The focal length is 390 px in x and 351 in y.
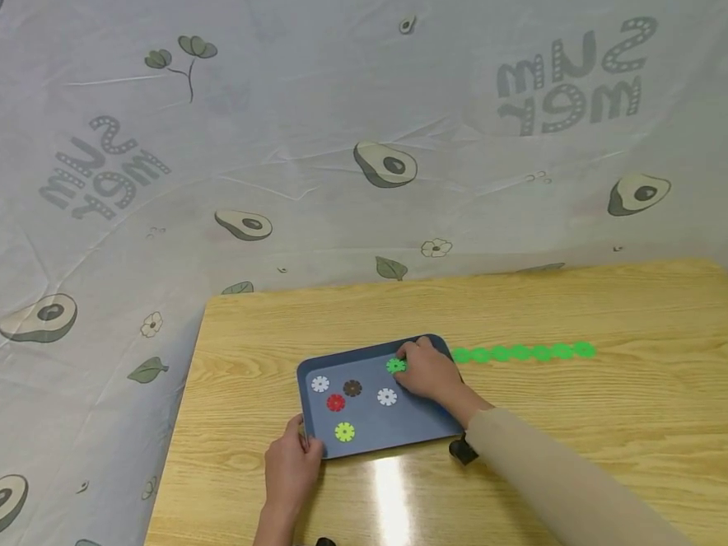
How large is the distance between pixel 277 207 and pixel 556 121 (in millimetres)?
418

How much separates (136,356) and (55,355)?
17.7 centimetres

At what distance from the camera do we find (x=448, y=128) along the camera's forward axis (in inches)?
21.61

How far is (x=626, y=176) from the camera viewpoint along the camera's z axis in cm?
61.3

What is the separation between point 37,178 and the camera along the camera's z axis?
1.407 ft

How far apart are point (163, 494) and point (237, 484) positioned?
12.6cm

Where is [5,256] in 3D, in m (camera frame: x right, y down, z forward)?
(-0.438, -0.022, 0.420)

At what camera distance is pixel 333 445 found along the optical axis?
0.638 metres

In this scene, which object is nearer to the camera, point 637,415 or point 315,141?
point 315,141

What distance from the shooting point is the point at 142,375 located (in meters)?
0.703

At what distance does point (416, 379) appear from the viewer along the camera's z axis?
2.043 feet

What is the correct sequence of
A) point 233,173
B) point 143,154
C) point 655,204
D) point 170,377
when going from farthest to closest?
1. point 170,377
2. point 655,204
3. point 233,173
4. point 143,154

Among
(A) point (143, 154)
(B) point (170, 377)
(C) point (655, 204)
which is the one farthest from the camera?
(B) point (170, 377)

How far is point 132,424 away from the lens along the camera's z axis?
68.9cm

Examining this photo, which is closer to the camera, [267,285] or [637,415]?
[637,415]

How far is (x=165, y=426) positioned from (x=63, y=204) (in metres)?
0.557

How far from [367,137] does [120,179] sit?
365 millimetres

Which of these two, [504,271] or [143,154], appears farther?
[504,271]

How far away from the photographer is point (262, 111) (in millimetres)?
515

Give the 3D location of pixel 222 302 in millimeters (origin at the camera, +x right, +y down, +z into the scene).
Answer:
(-317, 74, 843)

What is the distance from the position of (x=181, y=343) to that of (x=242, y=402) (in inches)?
8.57

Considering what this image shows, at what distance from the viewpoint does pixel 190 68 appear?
1.471ft

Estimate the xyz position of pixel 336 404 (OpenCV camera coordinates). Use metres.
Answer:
(-0.049, 0.251, 0.677)
